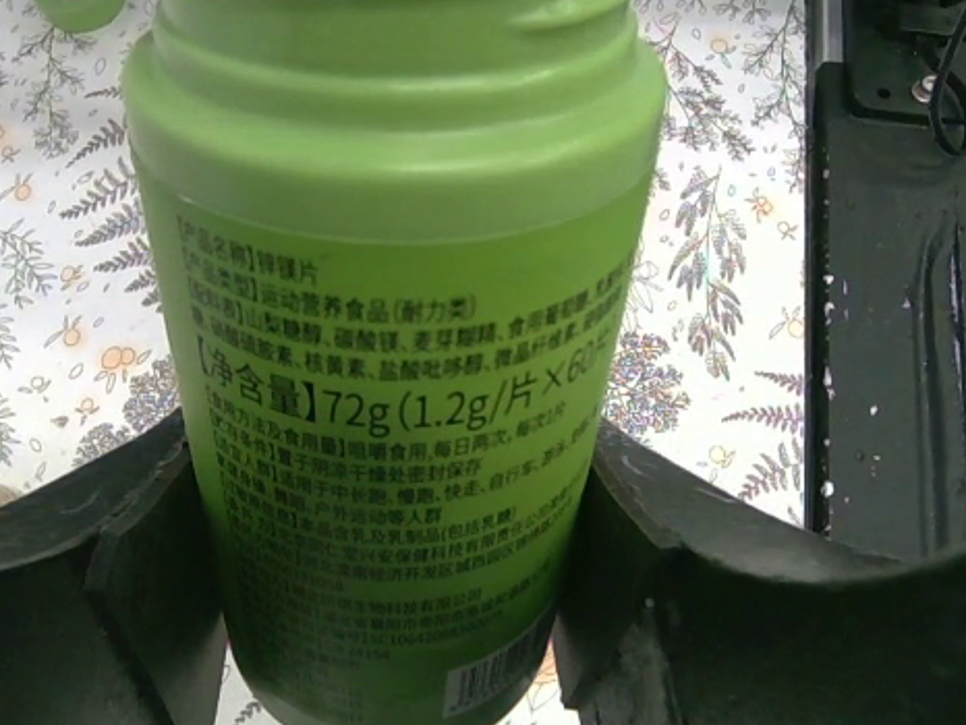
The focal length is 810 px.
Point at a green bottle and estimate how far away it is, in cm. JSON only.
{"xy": [394, 81], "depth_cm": 5.7}
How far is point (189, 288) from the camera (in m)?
0.072
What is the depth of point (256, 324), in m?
0.069
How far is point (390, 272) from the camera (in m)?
0.062
